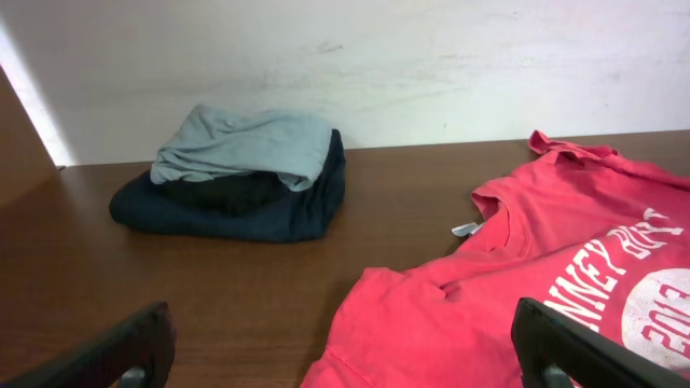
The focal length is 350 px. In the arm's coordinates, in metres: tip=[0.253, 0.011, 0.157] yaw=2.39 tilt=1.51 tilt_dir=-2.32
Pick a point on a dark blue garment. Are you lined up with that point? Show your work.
Dark blue garment: pixel (293, 220)
Spot straight below the gripper: below the picture
Offset right in the picture ≈ -0.067 m
Offset up in the picture ≈ 0.265 m
Picture right, in the arm's axes = (cos(yaw), sin(yaw)) = (cos(2.39), sin(2.39)) = (-0.731, 0.683)
Picture up, in the arm's axes = (-sin(yaw), cos(yaw)) = (-0.683, -0.731)
Move = offset right * picture right + offset up * picture up = -0.067 * (-0.731, 0.683) + 0.265 * (-0.683, -0.731) = (-0.132, -0.239) m
Goal = tip + move = (0.253, 0.011) + (-0.132, -0.239) = (0.121, -0.228) m
Length of the move = sqrt((-0.132)^2 + (-0.239)^2) = 0.273 m
Lined up (within 0.02 m)? 0.273 >= 0.02, so no
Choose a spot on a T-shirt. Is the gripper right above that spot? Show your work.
T-shirt: pixel (578, 246)
Spot straight below the gripper: below the picture
Offset right in the picture ≈ 0.218 m
Offset up in the picture ≈ 0.203 m
Picture right, in the arm's axes = (cos(yaw), sin(yaw)) = (cos(2.39), sin(2.39)) = (-0.731, 0.683)
Picture up, in the arm's axes = (-sin(yaw), cos(yaw)) = (-0.683, -0.731)
Move = offset right * picture right + offset up * picture up = 0.218 * (-0.731, 0.683) + 0.203 * (-0.683, -0.731) = (-0.298, 0.001) m
Goal = tip + move = (0.253, 0.011) + (-0.298, 0.001) = (-0.045, 0.012) m
Length of the move = sqrt((-0.298)^2 + 0.001^2) = 0.298 m
Lined up (within 0.02 m)? 0.298 >= 0.02, so no
